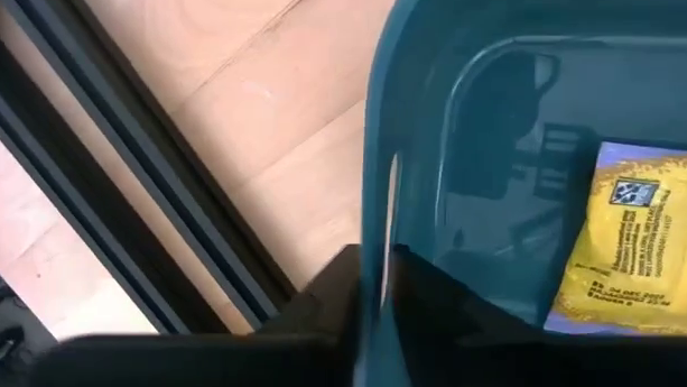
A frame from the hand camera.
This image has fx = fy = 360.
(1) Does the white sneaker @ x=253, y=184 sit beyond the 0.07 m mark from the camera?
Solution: This image doesn't seem to have a white sneaker in it.
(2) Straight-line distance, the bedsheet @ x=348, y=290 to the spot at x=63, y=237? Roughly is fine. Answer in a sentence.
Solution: I don't see any bedsheet in this image.
